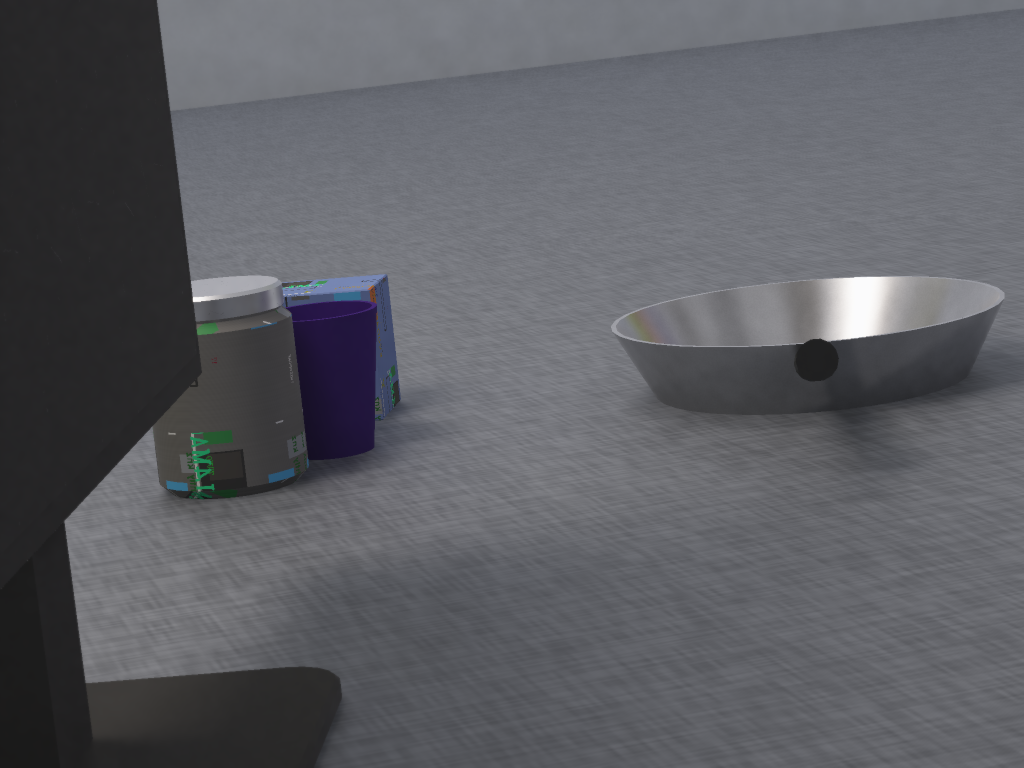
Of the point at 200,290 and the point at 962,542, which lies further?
the point at 200,290

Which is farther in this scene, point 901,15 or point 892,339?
point 901,15

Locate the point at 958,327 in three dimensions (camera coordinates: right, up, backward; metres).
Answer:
(0.259, 0.033, -1.638)

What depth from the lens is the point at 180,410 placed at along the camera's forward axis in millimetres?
1555

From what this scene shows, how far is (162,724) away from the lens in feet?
3.634

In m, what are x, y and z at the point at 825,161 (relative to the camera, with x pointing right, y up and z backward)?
(0.324, 0.230, -2.918)

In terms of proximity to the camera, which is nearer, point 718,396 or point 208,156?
point 718,396

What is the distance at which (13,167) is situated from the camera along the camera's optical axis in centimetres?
101.0

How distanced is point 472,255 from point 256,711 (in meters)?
1.378

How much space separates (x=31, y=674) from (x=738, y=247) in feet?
4.529

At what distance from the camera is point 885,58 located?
4.190 metres

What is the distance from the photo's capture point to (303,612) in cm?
129.9

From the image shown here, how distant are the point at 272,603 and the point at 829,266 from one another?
3.161ft

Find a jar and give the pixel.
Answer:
(236, 397)

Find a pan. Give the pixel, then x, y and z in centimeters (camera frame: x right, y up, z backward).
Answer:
(803, 320), at (18.9, 4.1, -182.8)

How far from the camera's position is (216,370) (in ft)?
5.072

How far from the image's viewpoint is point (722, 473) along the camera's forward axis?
1.501 metres

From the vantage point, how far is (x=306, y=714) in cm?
110.1

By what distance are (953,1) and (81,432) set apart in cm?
405.6
